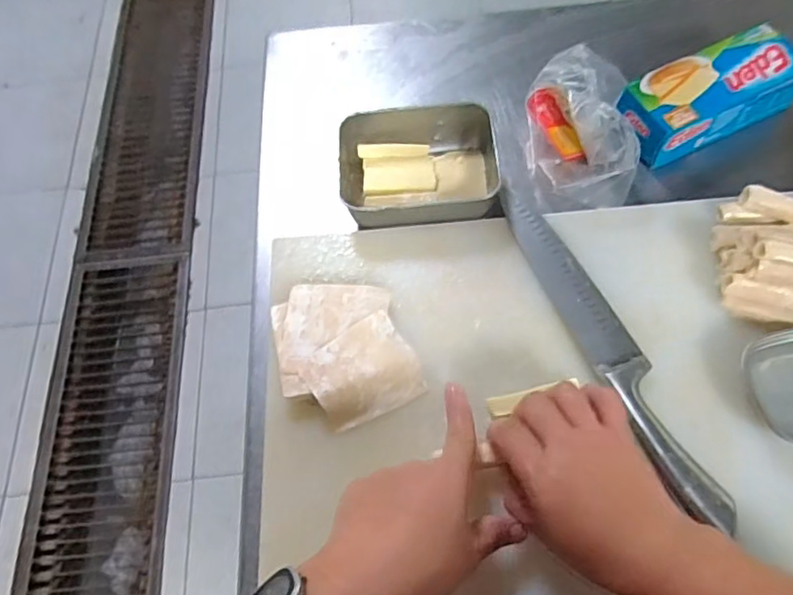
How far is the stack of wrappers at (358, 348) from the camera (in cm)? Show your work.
Opposite edges: (276, 357), (418, 358)
True span across the view ~ 10.7 cm
Span in pixels = sqrt((418 - 276)**2 + (358 - 357)**2) = 142 px
Focal length ~ 600 px
Depth = focal length * true span / span in pixels = 600 * 10.7 / 142 = 45.2 cm
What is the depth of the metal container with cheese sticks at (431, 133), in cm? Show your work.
Opposite edges: (339, 166), (499, 166)
True span across the view ~ 14.1 cm
Span in pixels = 499 - 339 = 160 px
Depth = focal length * true span / span in pixels = 600 * 14.1 / 160 = 52.9 cm
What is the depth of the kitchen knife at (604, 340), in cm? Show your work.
Opposite edges: (506, 187), (726, 534)
True span across the view ~ 30.7 cm
Span in pixels = sqrt((726 - 506)**2 + (534 - 187)**2) = 411 px
Depth = focal length * true span / span in pixels = 600 * 30.7 / 411 = 44.8 cm
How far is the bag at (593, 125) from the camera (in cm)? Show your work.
Opposite edges: (582, 44), (582, 209)
True span across the view ~ 14.8 cm
Span in pixels = 209 - 44 = 165 px
Depth = focal length * true span / span in pixels = 600 * 14.8 / 165 = 53.8 cm
